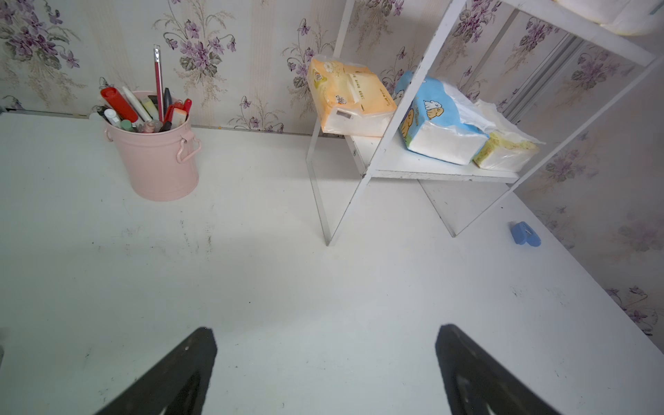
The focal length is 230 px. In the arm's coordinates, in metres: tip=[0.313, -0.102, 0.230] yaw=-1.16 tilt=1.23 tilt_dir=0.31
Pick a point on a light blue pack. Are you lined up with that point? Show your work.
Light blue pack: pixel (441, 133)
Going straight down, the gripper lands at: (269, 397)
Error right in the image ≈ 0.155 m
Error up in the image ≈ 0.237 m
Image right, in the arm's axes = (cos(yaw), sin(yaw)) = (cos(-1.16), sin(-1.16)) = (0.399, -0.917)
Image up, in the arm's axes = (-sin(yaw), cos(yaw)) = (0.917, 0.399)
Move = error right × image right + error up × image up = 0.155 × (0.399, -0.917) + 0.237 × (0.917, 0.399) = (0.279, -0.048) m
New position = tip + move = (0.313, -0.102) + (0.279, -0.048) = (0.592, -0.150) m
Length of the move = √(0.279² + (-0.048)²) = 0.283 m
Lined up (within 0.02 m)? 0.283 ≥ 0.02, so no
